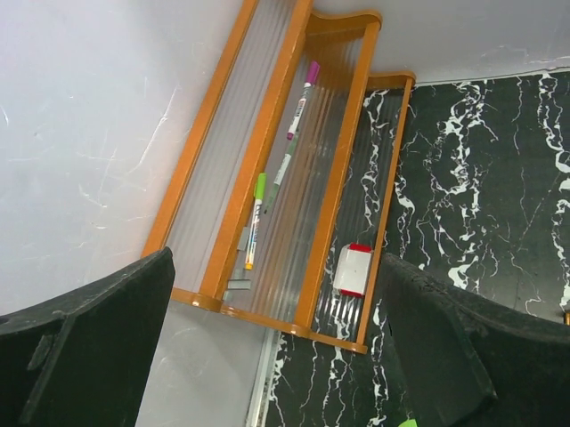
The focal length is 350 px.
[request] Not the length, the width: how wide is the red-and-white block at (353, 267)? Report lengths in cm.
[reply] 4.9 centimeters.
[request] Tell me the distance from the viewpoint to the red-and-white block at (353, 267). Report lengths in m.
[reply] 0.541 meters.
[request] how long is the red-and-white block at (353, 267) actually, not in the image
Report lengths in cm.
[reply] 8.0 centimeters.
